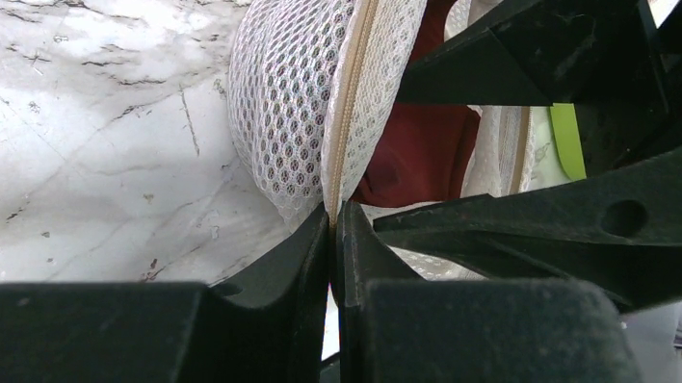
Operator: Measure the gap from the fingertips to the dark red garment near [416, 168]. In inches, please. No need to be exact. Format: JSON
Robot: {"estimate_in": 4}
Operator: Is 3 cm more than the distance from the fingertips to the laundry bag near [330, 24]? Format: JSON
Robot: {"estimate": false}
